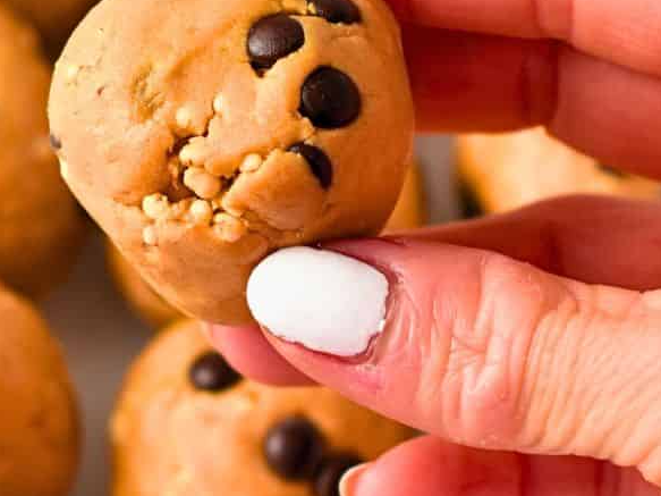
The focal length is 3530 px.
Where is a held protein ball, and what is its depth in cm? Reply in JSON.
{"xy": [231, 118], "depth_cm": 34.2}
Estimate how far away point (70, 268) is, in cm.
45.3
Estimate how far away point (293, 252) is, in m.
0.342
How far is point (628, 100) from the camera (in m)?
0.392
